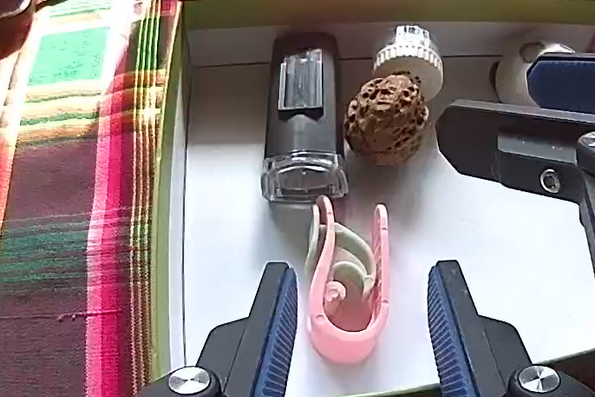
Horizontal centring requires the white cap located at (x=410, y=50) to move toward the left.
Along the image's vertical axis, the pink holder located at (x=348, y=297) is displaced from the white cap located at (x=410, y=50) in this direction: down.
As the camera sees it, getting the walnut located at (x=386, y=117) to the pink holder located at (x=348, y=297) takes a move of 1 centimeter left, 5 centimeters down and 3 centimeters back.
